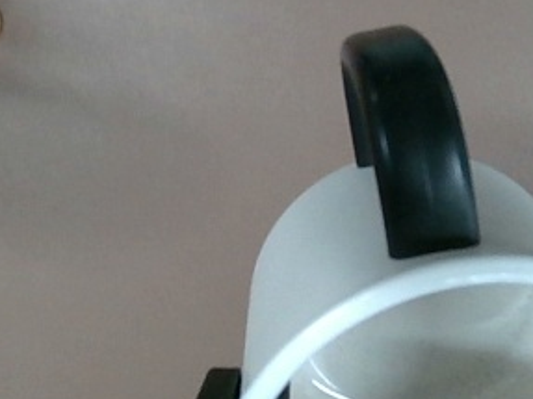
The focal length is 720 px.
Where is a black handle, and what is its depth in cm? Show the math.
Position in the image: (403, 117)
Edge pixels: (386, 29), (431, 251)
Apparent size = √((431 - 386)² + (251 - 29)²) = 227 px
Real size ≈ 4.1 cm
Distance from the camera = focal length · real size / apparent size = 720 · 4.1 / 227 = 13.0 cm
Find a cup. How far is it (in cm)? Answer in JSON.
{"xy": [454, 342], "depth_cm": 20.5}
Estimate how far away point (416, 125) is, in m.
0.121
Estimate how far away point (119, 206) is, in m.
0.456
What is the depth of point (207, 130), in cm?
44.9
